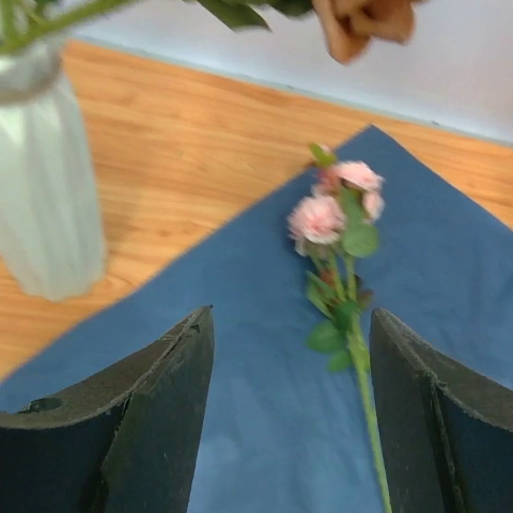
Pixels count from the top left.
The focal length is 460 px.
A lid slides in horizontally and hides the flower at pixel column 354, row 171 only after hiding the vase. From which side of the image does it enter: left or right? left
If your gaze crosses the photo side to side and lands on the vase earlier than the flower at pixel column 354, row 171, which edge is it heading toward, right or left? right
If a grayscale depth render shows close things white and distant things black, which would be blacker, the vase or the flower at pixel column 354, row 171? the flower
